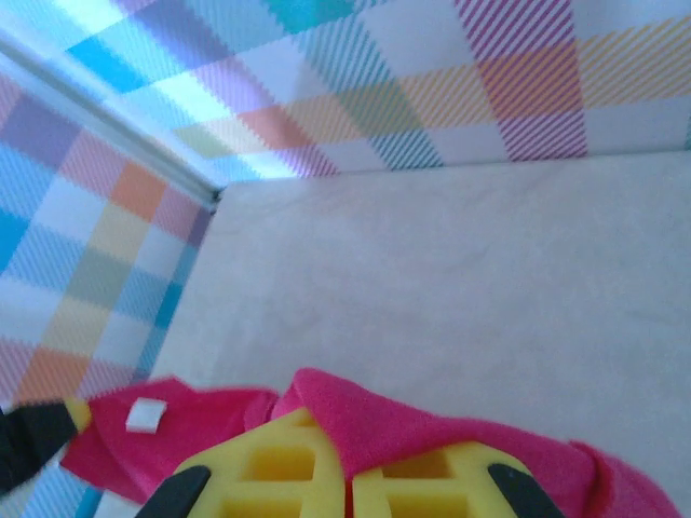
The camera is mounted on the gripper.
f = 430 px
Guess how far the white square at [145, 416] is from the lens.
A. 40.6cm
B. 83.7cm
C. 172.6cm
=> A
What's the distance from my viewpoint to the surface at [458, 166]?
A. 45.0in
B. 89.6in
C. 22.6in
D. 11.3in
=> C
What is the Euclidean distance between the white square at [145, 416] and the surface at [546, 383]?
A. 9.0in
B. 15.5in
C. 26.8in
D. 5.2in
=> B
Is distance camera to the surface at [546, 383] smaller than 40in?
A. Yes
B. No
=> A
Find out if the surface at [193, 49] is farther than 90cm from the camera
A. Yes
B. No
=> B
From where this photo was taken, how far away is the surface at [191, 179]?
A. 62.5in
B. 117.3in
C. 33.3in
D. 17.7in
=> C
